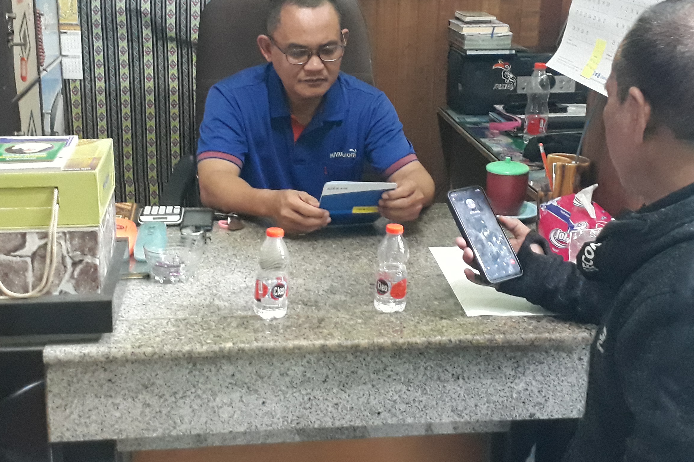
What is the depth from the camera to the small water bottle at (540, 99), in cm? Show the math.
Opposite edges: (542, 62), (532, 136)
Actual size across the line of sight ~ 20.6 cm
Size in pixels = sqrt((542 - 532)**2 + (136 - 62)**2) = 75 px
Focal length ~ 960 px
Depth = focal length * actual size / size in pixels = 960 * 20.6 / 75 = 263.7 cm
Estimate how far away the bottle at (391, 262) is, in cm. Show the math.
Opposite edges: (393, 223), (390, 312)
Actual size across the line of sight ~ 14.9 cm
Size in pixels = sqrt((393 - 390)**2 + (312 - 223)**2) = 89 px
Depth = focal length * actual size / size in pixels = 960 * 14.9 / 89 = 160.7 cm
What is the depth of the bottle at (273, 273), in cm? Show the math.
Opposite edges: (271, 227), (271, 319)
Actual size across the line of sight ~ 14.6 cm
Size in pixels = 319 - 227 = 92 px
Depth = focal length * actual size / size in pixels = 960 * 14.6 / 92 = 152.3 cm
